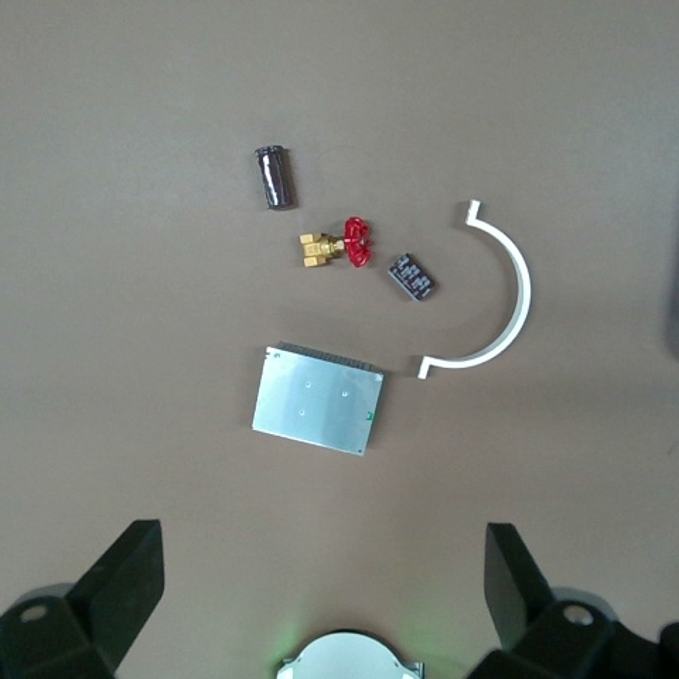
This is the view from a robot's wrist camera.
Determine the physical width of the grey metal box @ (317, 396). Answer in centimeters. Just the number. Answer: 12.9
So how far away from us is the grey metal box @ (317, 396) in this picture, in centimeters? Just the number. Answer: 60.5
